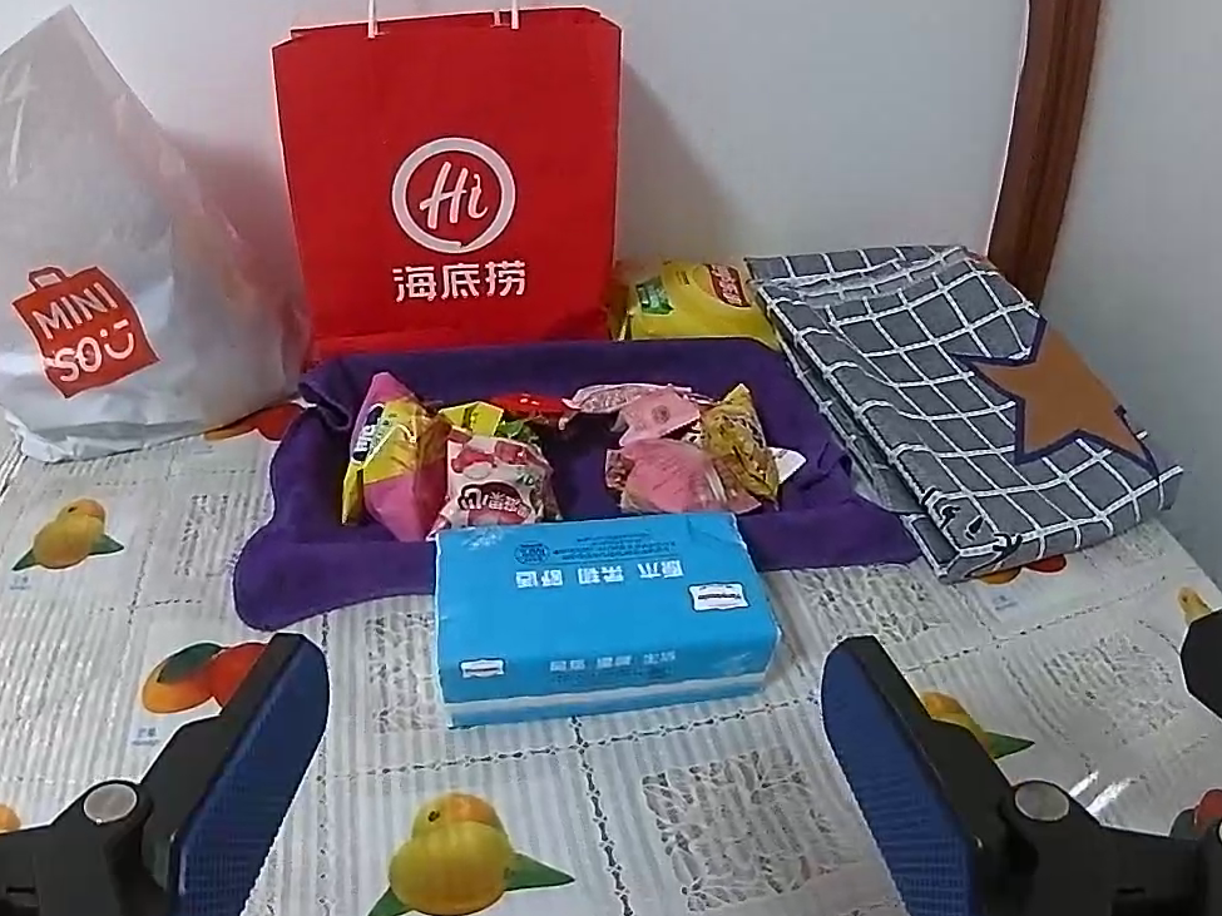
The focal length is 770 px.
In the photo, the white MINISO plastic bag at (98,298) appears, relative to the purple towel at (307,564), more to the left.
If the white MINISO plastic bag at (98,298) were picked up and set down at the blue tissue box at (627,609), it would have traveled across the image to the right.
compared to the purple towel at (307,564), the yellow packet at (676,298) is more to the right in this shot.
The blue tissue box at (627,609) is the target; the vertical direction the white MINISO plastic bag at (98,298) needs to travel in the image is down.
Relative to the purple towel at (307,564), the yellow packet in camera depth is farther.
